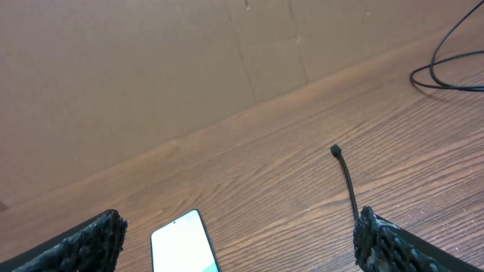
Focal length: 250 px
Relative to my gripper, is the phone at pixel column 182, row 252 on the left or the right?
left
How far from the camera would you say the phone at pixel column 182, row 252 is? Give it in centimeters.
29.9
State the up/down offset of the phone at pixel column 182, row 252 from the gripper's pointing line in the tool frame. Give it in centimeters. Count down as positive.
18.7
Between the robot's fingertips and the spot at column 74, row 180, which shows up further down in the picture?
the robot's fingertips
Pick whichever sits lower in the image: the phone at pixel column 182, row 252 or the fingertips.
the phone at pixel column 182, row 252
